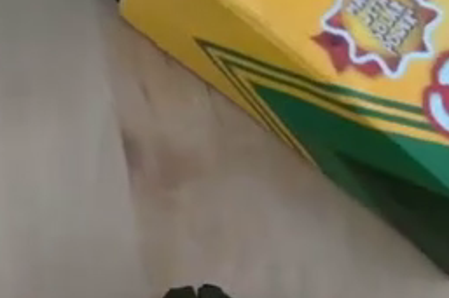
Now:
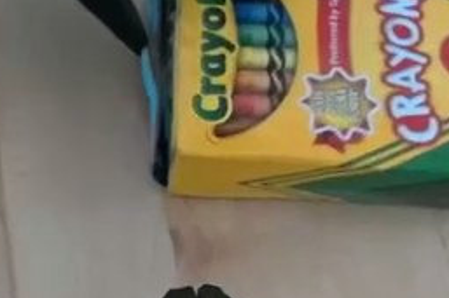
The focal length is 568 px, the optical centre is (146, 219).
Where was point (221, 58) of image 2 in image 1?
out of view
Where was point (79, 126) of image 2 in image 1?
out of view
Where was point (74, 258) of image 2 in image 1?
out of view
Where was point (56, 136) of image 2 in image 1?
out of view
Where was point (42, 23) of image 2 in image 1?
out of view
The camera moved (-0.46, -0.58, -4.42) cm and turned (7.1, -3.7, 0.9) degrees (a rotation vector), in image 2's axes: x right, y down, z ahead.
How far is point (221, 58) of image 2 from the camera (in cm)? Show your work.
Match in image 1: out of view, so can't triangulate
Depth ~ 15.4 cm
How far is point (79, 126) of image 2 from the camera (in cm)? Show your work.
Match in image 1: out of view, so can't triangulate
Depth ~ 17.4 cm
